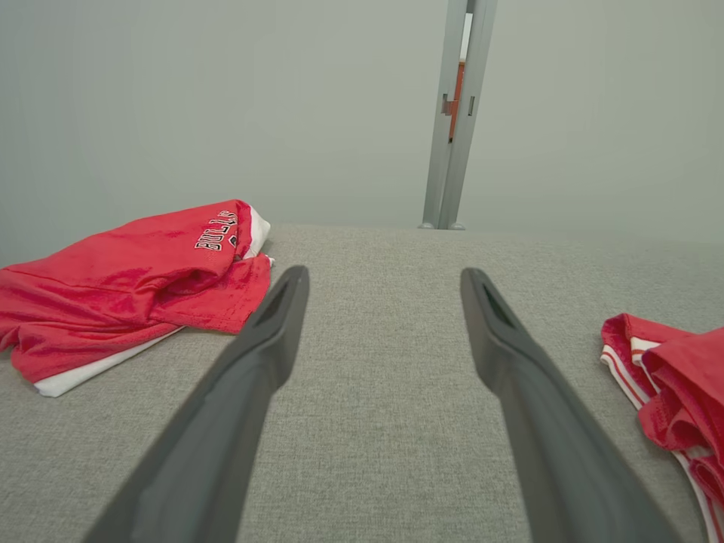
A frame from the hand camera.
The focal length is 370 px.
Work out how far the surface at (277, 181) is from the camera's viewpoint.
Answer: 744 mm
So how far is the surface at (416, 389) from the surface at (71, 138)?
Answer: 805 mm
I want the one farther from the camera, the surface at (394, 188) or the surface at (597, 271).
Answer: the surface at (394, 188)
